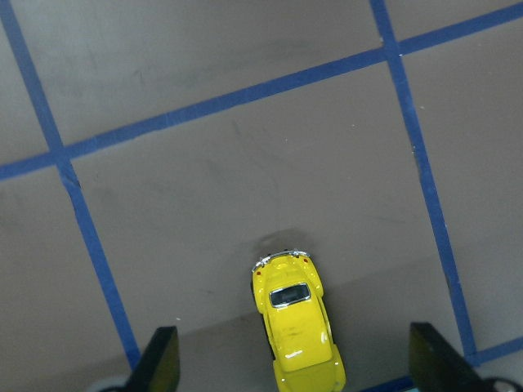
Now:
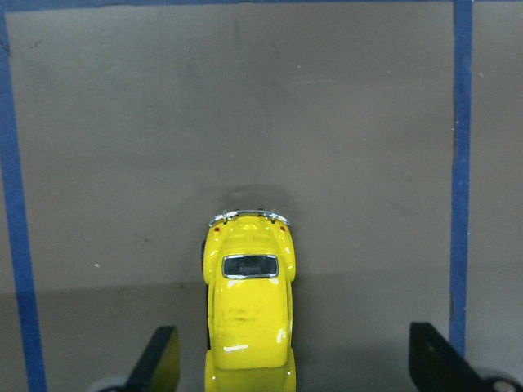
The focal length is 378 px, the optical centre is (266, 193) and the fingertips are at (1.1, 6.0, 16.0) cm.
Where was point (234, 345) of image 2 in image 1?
[292, 352]
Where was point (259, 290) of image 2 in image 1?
[300, 310]
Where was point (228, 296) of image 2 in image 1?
[279, 320]
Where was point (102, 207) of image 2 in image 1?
[171, 276]
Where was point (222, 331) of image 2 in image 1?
[281, 345]
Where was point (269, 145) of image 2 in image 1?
[280, 201]
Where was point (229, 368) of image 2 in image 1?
[292, 370]
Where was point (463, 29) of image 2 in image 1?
[400, 78]
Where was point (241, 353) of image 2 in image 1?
[298, 357]
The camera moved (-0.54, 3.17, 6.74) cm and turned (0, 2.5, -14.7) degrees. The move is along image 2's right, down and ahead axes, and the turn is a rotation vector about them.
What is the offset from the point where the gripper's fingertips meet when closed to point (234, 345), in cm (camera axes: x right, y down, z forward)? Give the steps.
In image 1: (292, 352)
Lens distortion: small
With the camera's turn undone = (292, 352) rotated by (0, -2.5, 14.7) degrees = (234, 351)
Parallax in y = 351 - 345 = 6 px, too small to triangulate
Depth by eye ≈ 16.9 cm
Right of the camera = (x - centre x) × depth / focal length = (234 - 266) × 16.9 / 378 = -1.4 cm
Down from the camera = (y - centre y) × depth / focal length = (345 - 193) × 16.9 / 378 = 6.8 cm
From the fingertips = (right, down, depth) - fingertips = (-1.4, 6.8, 16.9) - (1.1, 6.0, 16.0) = (-2.5, 0.8, 0.9) cm
Between the fingers? maybe
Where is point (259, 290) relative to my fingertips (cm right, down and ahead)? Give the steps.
In image 1: (300, 310)
Lens distortion: small
With the camera's turn undone = (300, 310) rotated by (0, -2.5, 14.7) degrees = (253, 313)
Parallax in y = 313 - 290 = 23 px
Pixels from centre = 313 - 193 = 120 px
Depth = (focal length × move down - pixels from centre × move ahead) / parallax = (378 × 3.17 - 120 × 6.74) / 23 = (1198.26 - 808.8) / 23 = 389.46 / 23 = 16.9 cm
Right of the camera = (x - centre x) × depth / focal length = (259 - 266) × 16.9 / 378 = -0.3 cm
Down from the camera = (y - centre y) × depth / focal length = (290 - 193) × 16.9 / 378 = 4.3 cm
From the fingertips = (right, down, depth) - fingertips = (-0.3, 4.3, 16.9) - (1.1, 6.0, 16.0) = (-1.4, -1.7, 0.9) cm
Between the fingers? maybe
